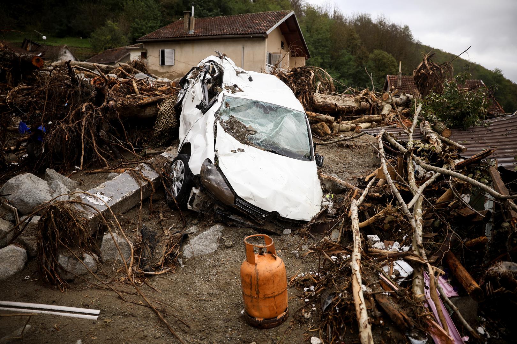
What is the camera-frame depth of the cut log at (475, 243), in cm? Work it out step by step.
Edges: (466, 247), (488, 239)
Physical span parallel to the image plane ≈ 26.0 cm
Span in pixels = √((488 − 466)² + (247 − 239)²) = 23 px
Focal length ≈ 310 px
Depth = focal length × physical span / span in pixels = 310 × 26.0 / 23 = 350.4 cm
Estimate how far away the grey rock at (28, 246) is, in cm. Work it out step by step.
Edges: (29, 236), (29, 257)
Physical span parallel to the image plane ≈ 26.1 cm
Span in pixels = 257 − 236 = 21 px
Depth = focal length × physical span / span in pixels = 310 × 26.1 / 21 = 385.3 cm
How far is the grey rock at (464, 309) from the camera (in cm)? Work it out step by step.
Edges: (453, 296), (473, 323)
Physical span parallel to the image plane ≈ 33.6 cm
Span in pixels = √((473 − 453)² + (323 − 296)²) = 34 px
Depth = focal length × physical span / span in pixels = 310 × 33.6 / 34 = 306.4 cm
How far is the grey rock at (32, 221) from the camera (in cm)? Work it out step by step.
Edges: (20, 219), (40, 217)
Physical span parallel to the image plane ≈ 28.0 cm
Span in pixels = √((40 − 20)² + (219 − 217)²) = 20 px
Depth = focal length × physical span / span in pixels = 310 × 28.0 / 20 = 434.0 cm
